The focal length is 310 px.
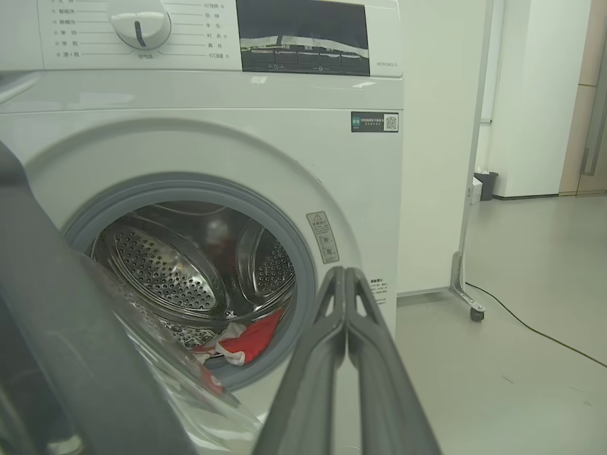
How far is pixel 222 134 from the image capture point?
0.310m

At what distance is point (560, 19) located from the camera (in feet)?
7.200

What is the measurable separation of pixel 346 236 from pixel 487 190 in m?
2.801

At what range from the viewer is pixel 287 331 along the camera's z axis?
0.401m

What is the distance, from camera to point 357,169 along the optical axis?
35.6 cm

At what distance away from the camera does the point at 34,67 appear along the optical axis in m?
0.264

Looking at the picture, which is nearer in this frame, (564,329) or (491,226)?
(564,329)

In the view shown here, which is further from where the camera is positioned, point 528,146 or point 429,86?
point 528,146

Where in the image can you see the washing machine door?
(17, 285)

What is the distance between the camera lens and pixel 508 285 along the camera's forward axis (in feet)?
3.934

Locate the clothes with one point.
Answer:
(251, 338)

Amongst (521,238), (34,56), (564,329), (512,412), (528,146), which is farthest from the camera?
(528,146)

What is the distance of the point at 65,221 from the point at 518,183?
3145 millimetres

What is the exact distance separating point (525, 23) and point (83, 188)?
10.129ft

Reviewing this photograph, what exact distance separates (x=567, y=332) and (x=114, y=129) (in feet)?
4.179

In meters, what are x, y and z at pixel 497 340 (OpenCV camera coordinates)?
(0.614, 0.358, 0.897)

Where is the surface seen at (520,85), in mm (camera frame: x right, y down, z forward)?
(1740, -1154, 2324)

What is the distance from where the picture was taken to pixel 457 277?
3.459ft

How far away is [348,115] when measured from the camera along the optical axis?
0.341 m
